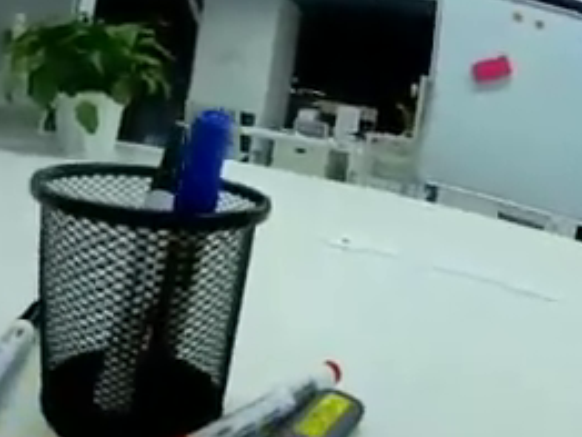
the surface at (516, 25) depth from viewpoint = 113.8 cm.
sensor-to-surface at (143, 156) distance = 100.3 cm.
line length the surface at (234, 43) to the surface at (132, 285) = 546.3 cm.
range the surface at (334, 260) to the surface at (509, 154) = 94.9 cm.
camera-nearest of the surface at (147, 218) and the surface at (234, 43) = The surface at (147, 218).
